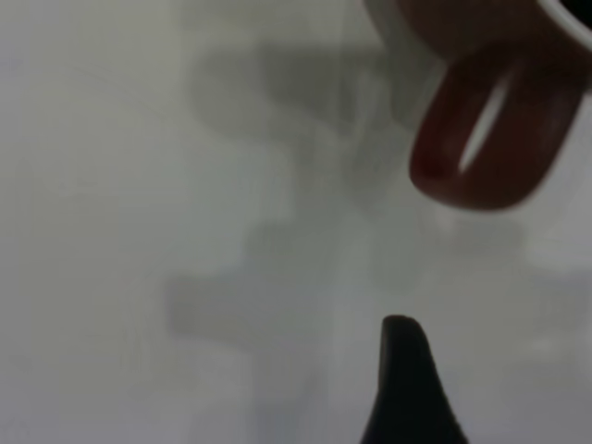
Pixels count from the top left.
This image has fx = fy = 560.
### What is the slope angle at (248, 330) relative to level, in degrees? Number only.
0

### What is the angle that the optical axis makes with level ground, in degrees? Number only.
74

